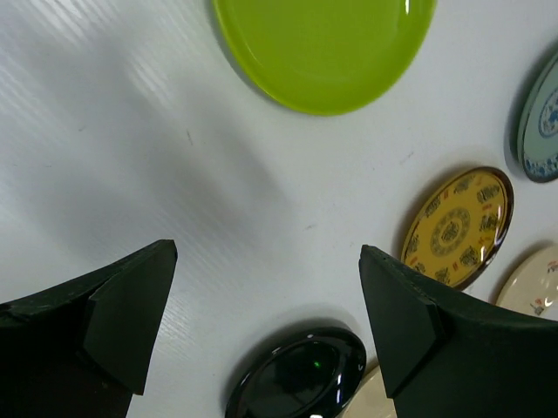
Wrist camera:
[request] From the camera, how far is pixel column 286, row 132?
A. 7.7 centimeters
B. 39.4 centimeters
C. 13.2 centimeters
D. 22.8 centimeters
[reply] D
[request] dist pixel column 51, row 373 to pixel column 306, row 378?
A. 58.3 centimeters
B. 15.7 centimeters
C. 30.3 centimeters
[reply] C
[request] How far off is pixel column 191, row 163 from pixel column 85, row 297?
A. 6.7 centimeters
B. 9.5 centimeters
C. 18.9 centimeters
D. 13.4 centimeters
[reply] D
